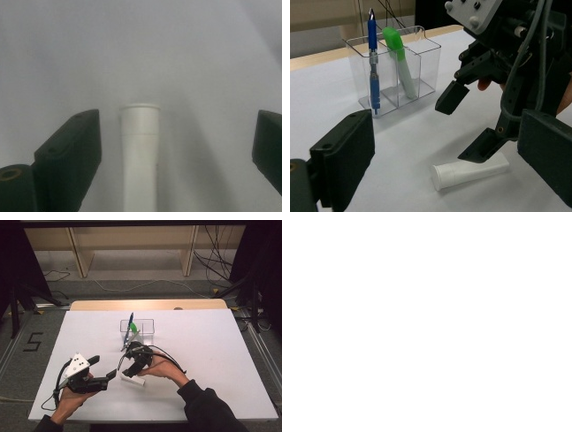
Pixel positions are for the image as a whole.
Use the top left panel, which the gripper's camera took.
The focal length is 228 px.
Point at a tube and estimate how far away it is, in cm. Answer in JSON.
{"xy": [140, 159], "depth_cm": 13.2}
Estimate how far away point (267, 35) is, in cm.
16.9
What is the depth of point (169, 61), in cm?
16.9
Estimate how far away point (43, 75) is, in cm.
17.2
